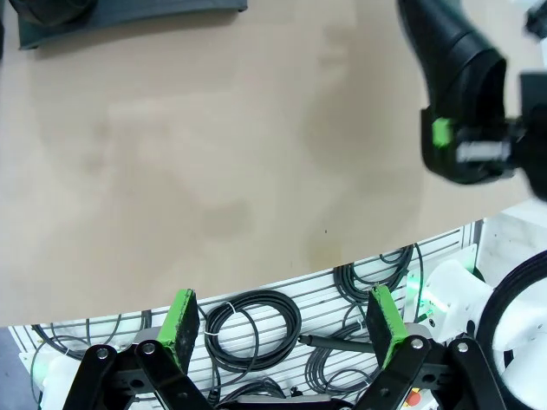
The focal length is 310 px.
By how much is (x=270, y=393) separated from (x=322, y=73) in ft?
1.955

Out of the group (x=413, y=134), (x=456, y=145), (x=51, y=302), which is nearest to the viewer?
(x=456, y=145)

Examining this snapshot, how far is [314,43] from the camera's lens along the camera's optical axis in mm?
319

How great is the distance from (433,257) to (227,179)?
52.4 cm

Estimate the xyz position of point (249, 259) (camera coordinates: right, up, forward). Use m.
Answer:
(-0.028, -0.063, 0.357)

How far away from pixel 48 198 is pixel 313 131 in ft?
0.997

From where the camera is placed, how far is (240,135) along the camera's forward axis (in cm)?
32.2

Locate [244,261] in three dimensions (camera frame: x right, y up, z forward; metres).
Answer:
(-0.034, -0.065, 0.356)

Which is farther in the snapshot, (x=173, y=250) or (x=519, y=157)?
(x=173, y=250)

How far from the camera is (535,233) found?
1.257 m

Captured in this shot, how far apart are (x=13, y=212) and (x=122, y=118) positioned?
0.171 meters

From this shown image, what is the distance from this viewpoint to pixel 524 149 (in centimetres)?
14.7

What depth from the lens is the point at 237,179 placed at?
332 mm

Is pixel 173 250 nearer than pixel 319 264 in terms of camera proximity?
Yes

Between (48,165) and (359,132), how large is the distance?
0.354 m

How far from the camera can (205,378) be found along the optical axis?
540 millimetres

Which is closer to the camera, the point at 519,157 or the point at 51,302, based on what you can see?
the point at 519,157

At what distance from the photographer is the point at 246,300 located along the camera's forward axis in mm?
521

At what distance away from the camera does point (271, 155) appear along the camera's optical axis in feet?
1.102

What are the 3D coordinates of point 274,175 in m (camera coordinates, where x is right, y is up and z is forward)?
(0.001, 0.032, 0.342)

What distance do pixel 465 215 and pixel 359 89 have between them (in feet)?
0.918

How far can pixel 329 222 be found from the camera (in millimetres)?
375

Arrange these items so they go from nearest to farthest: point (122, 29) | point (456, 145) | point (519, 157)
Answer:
point (519, 157) < point (456, 145) < point (122, 29)
